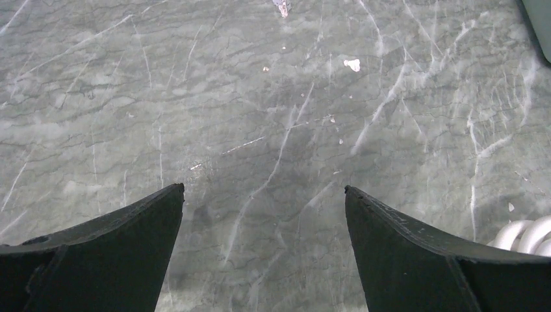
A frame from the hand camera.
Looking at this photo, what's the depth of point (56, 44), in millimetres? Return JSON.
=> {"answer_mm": 207}
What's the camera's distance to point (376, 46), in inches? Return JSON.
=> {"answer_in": 8.2}
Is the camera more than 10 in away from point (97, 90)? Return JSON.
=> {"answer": false}
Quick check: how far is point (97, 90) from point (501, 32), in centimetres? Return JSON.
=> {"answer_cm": 30.4}
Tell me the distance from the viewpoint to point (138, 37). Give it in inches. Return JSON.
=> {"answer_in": 8.3}
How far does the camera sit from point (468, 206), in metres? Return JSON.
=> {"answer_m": 0.171}
